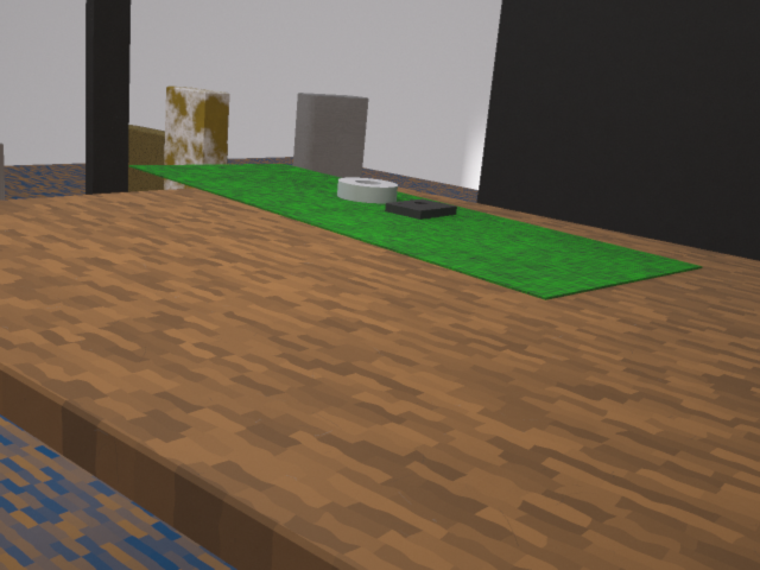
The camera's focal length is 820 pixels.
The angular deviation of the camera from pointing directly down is 75°.
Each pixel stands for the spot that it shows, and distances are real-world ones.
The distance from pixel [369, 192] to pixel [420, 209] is 9.3 cm.
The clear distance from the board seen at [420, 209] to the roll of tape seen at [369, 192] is 3.5 cm.
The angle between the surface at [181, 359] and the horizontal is 0°.
